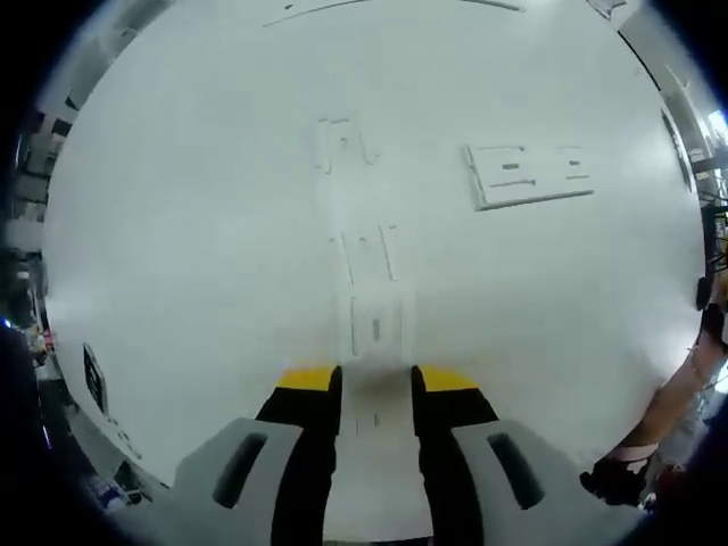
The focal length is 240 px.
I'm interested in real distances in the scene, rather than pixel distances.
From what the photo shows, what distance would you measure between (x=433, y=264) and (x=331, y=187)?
0.231 ft

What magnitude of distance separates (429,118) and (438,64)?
0.056 meters

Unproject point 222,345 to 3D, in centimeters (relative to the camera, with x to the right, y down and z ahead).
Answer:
(-10.4, 5.5, 13.4)

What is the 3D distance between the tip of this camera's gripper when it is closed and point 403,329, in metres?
0.024

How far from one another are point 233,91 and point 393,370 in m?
0.234

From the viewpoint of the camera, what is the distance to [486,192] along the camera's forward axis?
124 mm

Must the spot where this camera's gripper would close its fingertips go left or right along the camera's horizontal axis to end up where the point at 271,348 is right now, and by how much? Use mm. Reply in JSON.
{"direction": "left", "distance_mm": 61}

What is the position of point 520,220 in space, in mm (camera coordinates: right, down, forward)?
(87, -27, 124)

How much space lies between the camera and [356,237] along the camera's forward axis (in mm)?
128

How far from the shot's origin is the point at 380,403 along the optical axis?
5.13 inches

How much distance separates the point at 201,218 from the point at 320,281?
0.321 ft

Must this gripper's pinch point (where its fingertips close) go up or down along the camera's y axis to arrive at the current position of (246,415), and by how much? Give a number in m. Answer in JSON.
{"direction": "down", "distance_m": 0.063}

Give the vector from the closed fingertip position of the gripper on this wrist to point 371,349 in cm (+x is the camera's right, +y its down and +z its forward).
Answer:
(0.1, -0.3, 0.5)

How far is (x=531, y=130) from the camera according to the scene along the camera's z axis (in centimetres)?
12.1

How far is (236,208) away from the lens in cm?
13.2

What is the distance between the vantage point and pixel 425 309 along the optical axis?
0.128 metres

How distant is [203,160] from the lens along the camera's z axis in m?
0.132

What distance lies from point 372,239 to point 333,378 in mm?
72

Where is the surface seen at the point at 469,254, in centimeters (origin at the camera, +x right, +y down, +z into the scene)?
(5.2, -0.6, 12.6)

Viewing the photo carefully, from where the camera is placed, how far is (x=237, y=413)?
136mm

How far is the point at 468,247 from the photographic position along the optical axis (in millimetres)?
126

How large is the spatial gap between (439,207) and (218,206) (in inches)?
5.45
